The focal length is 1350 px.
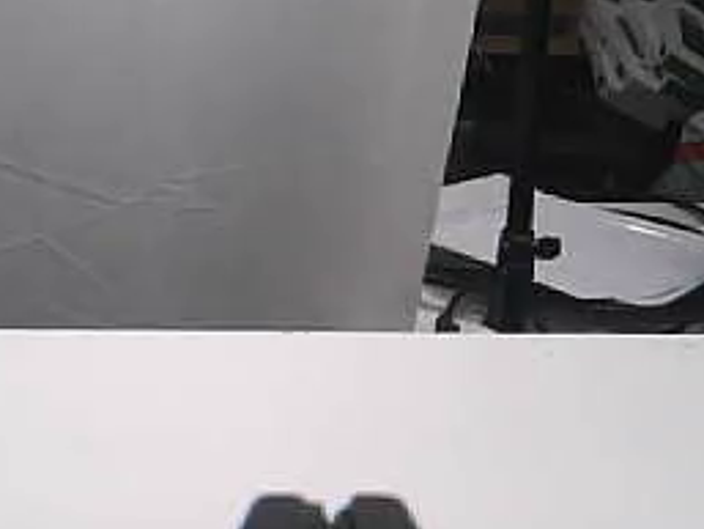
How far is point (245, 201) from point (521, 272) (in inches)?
9.30

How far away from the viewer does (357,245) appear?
111.8 cm

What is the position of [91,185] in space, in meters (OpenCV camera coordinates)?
(-0.209, -0.064, 1.077)

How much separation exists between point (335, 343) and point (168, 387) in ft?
0.327

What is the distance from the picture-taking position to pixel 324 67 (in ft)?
3.498

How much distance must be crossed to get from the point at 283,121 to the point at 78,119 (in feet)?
0.531

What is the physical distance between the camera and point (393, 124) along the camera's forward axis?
108.8 centimetres

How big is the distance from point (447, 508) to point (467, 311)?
70.0cm

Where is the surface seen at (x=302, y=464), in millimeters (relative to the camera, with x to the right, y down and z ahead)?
(-21, 87, 584)

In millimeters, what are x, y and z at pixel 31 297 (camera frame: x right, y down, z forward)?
(-264, 27, 1104)

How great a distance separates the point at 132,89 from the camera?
105.4 centimetres

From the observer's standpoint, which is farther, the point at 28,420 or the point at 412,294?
the point at 412,294

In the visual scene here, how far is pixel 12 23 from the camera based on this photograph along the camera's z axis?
1.024 meters

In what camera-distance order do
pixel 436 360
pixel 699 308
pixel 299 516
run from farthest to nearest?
pixel 699 308, pixel 436 360, pixel 299 516

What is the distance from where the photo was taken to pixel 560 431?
2.056 ft

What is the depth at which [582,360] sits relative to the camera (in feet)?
2.301

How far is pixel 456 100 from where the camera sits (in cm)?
108.9

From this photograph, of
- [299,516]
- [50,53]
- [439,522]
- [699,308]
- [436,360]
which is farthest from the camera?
[699,308]

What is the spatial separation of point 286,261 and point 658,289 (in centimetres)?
40.1

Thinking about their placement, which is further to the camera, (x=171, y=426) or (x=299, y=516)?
(x=171, y=426)

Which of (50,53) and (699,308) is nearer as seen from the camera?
(50,53)

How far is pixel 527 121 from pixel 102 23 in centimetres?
35.8

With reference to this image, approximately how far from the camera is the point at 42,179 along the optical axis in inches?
42.14
